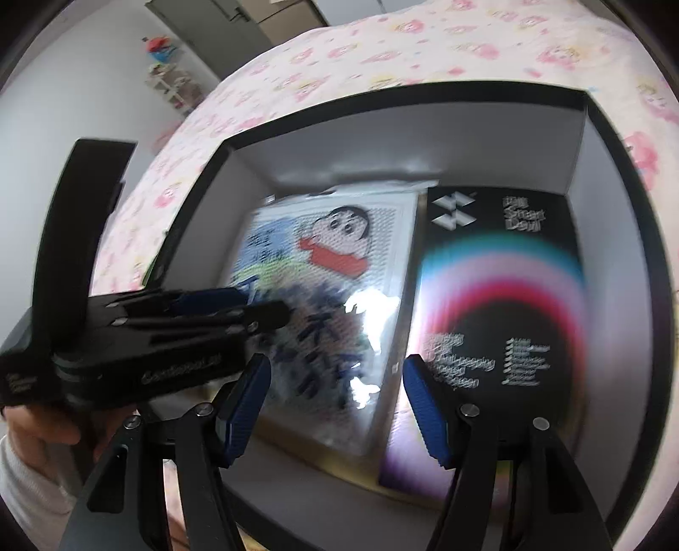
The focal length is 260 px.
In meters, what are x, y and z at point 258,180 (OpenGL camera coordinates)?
(-0.080, 0.114, -0.247)

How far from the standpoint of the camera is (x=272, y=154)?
20.3 centimetres

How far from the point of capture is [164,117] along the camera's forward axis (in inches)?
65.81

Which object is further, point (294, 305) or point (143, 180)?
point (143, 180)

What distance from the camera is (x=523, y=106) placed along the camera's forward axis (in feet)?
0.30

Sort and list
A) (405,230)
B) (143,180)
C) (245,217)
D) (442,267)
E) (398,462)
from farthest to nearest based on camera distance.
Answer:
(143,180) > (245,217) > (405,230) > (442,267) > (398,462)

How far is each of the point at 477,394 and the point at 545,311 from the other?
5.5 centimetres

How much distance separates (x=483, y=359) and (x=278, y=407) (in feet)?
0.41

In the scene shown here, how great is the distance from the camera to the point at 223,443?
0.209ft

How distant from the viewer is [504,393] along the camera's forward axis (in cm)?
9.8

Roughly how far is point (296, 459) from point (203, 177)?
0.24 meters

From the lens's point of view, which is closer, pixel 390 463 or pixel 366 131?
pixel 390 463

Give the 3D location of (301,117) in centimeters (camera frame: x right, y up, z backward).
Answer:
(-2.5, 12.4, -15.8)

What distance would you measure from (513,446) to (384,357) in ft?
0.27

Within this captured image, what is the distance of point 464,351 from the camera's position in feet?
0.38

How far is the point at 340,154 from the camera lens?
183 millimetres

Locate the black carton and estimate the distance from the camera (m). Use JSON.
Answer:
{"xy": [501, 296], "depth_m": 0.115}

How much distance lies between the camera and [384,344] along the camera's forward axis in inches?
5.33
